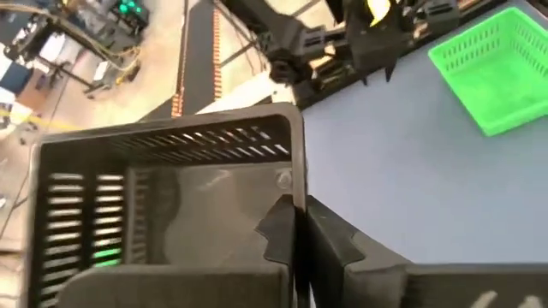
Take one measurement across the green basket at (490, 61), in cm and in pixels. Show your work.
True size ≈ 14.0 cm
Opposite edges: (478, 24), (529, 120)
Size in pixels = √((529 − 478)² + (120 − 24)²) = 109 px
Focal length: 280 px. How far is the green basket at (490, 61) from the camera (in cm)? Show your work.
Depth = focal length × true size / size in pixels = 280 × 14.0 / 109 = 36.0 cm
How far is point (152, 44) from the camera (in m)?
3.54
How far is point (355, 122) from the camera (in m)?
0.48
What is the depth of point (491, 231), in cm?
32.2
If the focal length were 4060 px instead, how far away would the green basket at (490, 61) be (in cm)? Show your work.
Depth = focal length × true size / size in pixels = 4060 × 14.0 / 109 = 521.5 cm
